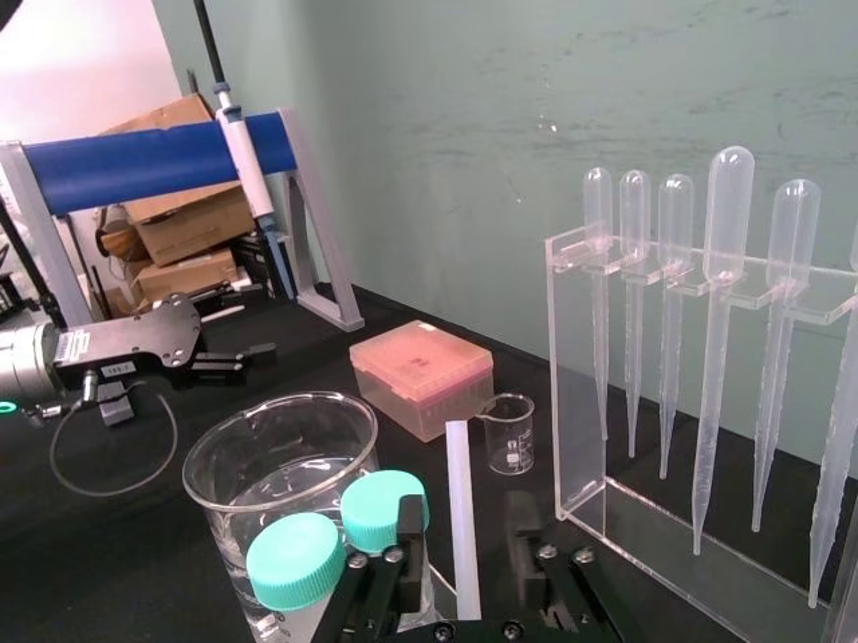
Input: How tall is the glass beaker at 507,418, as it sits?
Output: 4.6 cm
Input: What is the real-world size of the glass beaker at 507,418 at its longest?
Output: 6.0 cm
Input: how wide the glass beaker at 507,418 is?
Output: 3.3 cm
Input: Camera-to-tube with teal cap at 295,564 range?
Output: 18.1 cm
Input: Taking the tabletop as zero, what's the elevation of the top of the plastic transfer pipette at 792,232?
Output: 21.8 cm
